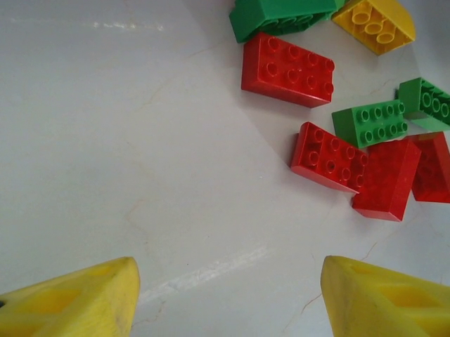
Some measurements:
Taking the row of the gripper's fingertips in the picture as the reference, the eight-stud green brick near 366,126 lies above it.
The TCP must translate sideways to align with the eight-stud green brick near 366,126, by 4.2 inches right.
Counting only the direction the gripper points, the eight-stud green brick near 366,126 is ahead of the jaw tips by 5.3 inches.
